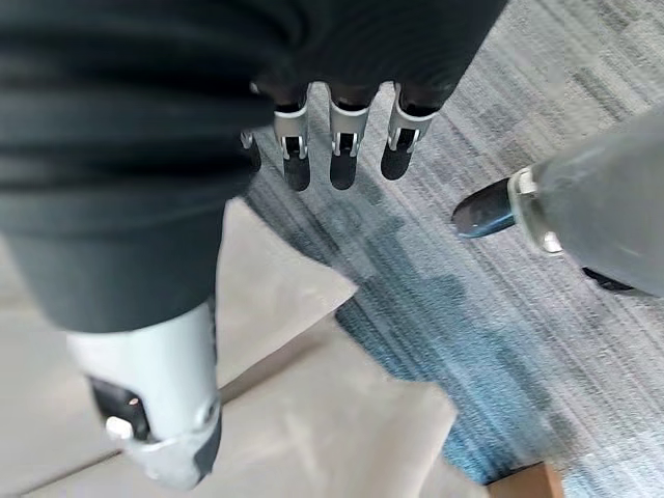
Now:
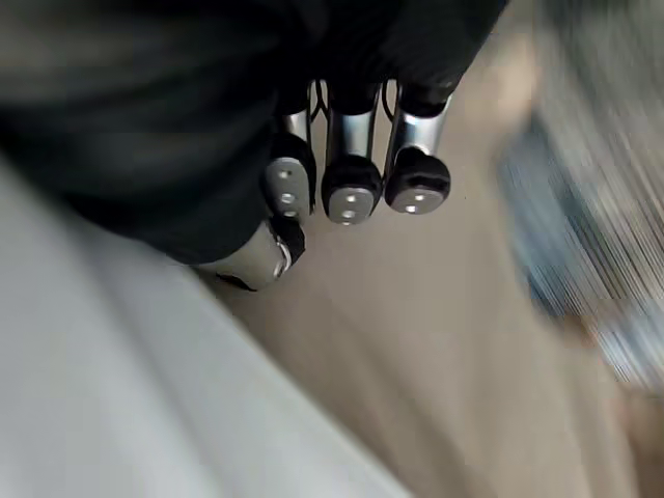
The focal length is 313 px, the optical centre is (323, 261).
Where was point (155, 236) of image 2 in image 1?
on the gripper
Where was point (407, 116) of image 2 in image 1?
on the gripper
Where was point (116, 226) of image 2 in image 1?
on the gripper
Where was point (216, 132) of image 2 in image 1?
on the gripper
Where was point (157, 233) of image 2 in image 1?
on the gripper
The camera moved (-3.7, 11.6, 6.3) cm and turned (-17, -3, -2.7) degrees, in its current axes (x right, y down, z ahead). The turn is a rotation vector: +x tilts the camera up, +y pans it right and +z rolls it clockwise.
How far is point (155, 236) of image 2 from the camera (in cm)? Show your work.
In image 1: it moves with the camera, so can't triangulate
Depth by eye ~ 7.7 cm
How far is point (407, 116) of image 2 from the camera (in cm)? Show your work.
In image 1: it moves with the camera, so can't triangulate
Depth by eye ~ 8.8 cm
